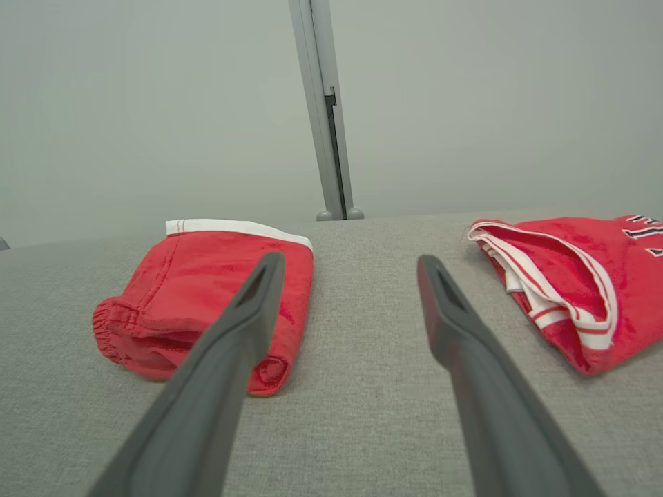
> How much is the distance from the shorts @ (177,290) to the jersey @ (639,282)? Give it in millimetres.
365 mm
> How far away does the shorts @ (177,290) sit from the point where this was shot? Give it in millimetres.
275 mm
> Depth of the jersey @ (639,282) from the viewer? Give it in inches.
9.6 in
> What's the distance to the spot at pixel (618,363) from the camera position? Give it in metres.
0.208 m
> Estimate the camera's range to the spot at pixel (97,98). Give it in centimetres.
73.1 cm
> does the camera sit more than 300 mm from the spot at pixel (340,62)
Yes
